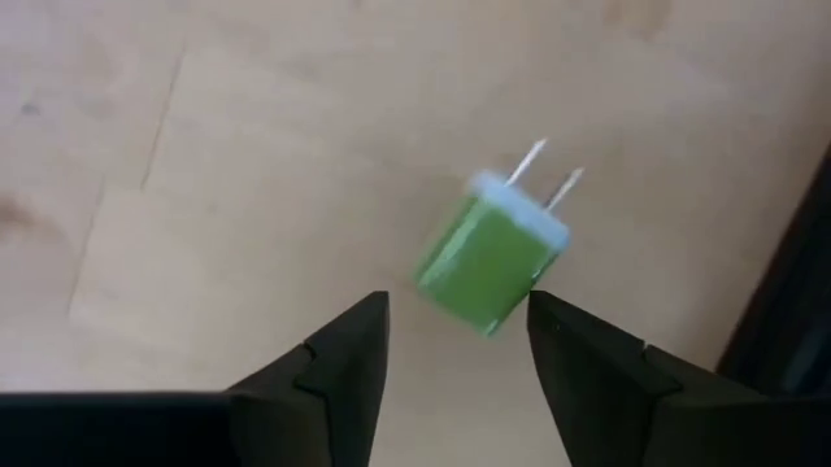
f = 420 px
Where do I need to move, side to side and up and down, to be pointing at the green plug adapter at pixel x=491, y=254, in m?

Right 0.009 m, up 0.013 m

